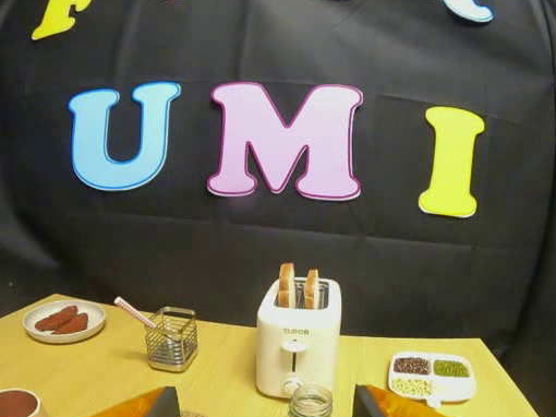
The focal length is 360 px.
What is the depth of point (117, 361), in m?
0.610
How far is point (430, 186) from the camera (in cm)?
80.2
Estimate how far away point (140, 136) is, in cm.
83.3
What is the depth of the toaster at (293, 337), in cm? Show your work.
Real span ≈ 12.0 cm
Opposite edges: (258, 336), (338, 339)
Span in the image = √((338 - 258)² + (339 - 336)²) = 80 px
Distance = focal length × real span / span in the image = 360 × 12.0 / 80 = 54.0 cm
